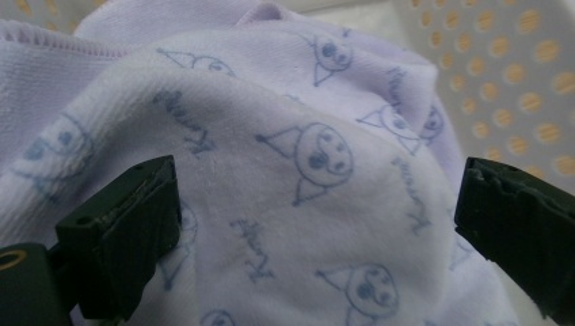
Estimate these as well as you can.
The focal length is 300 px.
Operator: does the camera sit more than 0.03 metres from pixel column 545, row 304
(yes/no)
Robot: yes
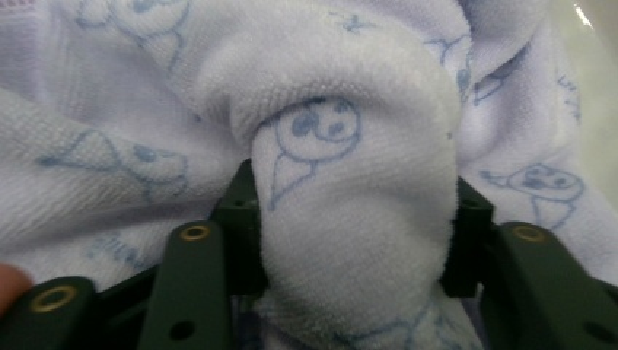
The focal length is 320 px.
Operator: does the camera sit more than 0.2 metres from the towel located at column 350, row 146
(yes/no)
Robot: no
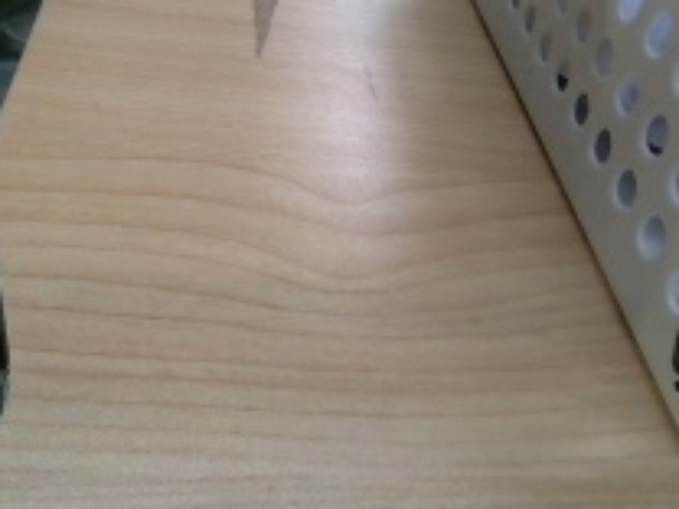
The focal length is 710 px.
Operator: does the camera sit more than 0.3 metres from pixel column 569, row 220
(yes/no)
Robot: no
